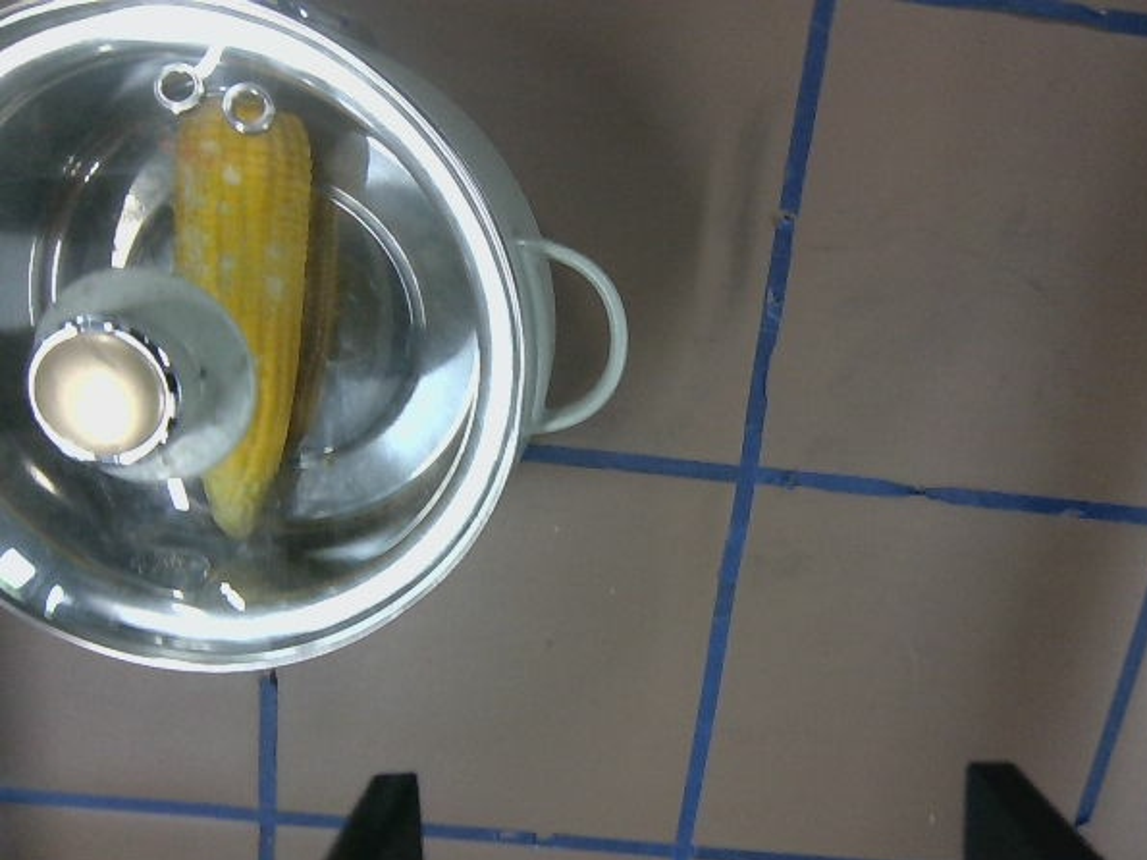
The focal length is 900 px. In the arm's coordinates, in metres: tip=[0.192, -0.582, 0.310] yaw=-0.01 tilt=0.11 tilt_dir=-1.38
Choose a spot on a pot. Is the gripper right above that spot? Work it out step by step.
Pot: pixel (147, 400)
Where the gripper would land: (631, 447)
Error right in the picture ≈ -0.145 m
Error up in the picture ≈ 0.057 m
Picture right, in the arm's axes = (cos(yaw), sin(yaw)) = (cos(-0.01), sin(-0.01)) = (1.000, -0.010)
Picture up, in the arm's axes = (-sin(yaw), cos(yaw)) = (0.010, 1.000)
Move = error right * picture right + error up * picture up = -0.145 * (1.000, -0.010) + 0.057 * (0.010, 1.000) = (-0.144, 0.058) m
New position = tip + move = (0.192, -0.582) + (-0.144, 0.058) = (0.048, -0.524) m
Distance to move = sqrt((-0.144)^2 + 0.058^2) = 0.155 m
Lined up (within 0.02 m)? 0.155 >= 0.02, so no
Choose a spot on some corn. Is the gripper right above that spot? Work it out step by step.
Corn: pixel (241, 184)
Where the gripper would land: (631, 447)
Error right in the picture ≈ -0.146 m
Error up in the picture ≈ 0.125 m
Picture right, in the arm's axes = (cos(yaw), sin(yaw)) = (cos(-0.01), sin(-0.01)) = (1.000, -0.010)
Picture up, in the arm's axes = (-sin(yaw), cos(yaw)) = (0.010, 1.000)
Move = error right * picture right + error up * picture up = -0.146 * (1.000, -0.010) + 0.125 * (0.010, 1.000) = (-0.145, 0.126) m
New position = tip + move = (0.192, -0.582) + (-0.145, 0.126) = (0.047, -0.456) m
Distance to move = sqrt((-0.145)^2 + 0.126^2) = 0.192 m
Lined up (within 0.02 m)? 0.192 >= 0.02, so no
